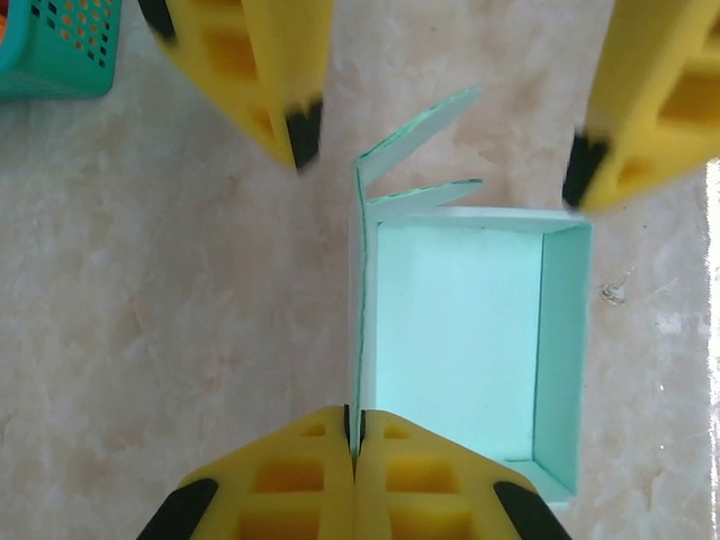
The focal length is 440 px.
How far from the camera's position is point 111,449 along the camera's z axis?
1.171 feet

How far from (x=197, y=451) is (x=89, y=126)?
28.7cm

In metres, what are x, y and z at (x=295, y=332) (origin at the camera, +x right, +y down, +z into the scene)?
(-0.041, 0.042, 0.315)

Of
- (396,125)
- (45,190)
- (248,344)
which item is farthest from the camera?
(45,190)

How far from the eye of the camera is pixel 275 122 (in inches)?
3.56

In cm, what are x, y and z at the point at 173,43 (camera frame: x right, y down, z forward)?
(-3.4, -4.4, 8.4)

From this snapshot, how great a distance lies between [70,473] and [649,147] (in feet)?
1.49

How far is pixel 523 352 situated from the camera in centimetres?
25.8

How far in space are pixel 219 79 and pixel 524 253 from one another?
210 millimetres

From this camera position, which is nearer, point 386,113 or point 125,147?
point 386,113

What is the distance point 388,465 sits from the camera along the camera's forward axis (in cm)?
6.9

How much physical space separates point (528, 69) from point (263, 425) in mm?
299

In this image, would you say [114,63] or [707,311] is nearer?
[707,311]

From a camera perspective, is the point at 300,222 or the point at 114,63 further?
the point at 114,63

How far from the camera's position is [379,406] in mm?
263

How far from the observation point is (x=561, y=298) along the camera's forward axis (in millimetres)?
238

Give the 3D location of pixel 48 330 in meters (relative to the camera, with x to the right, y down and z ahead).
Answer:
(-0.264, 0.049, 0.381)

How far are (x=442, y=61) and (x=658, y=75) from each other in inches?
9.94

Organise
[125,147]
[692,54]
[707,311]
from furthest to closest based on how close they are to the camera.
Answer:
[125,147] > [707,311] > [692,54]

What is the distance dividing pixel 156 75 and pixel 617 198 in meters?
0.38

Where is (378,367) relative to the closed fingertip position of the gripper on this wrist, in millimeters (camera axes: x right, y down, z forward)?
(14, 20, 165)

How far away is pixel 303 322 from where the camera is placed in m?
0.31

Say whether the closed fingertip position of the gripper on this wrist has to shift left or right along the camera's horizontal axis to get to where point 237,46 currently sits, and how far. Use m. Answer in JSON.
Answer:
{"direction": "left", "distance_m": 0.024}

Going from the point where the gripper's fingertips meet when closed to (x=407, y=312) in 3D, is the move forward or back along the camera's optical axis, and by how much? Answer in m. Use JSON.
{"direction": "forward", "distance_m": 0.162}

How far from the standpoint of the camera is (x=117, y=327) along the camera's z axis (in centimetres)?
36.0

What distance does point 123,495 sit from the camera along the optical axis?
1.154ft

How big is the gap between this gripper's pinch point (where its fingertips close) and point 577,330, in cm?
17.7
